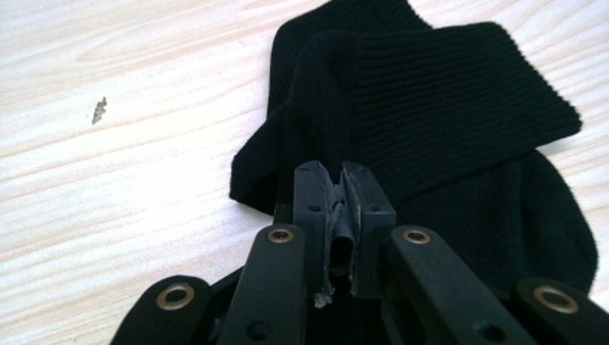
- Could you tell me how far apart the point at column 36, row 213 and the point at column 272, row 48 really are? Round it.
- 14 cm.
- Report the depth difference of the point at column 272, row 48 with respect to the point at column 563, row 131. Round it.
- 4 cm.
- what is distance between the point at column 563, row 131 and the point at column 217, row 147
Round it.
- 16 cm.
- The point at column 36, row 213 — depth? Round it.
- 15 cm.
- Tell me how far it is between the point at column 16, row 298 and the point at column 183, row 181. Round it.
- 8 cm.
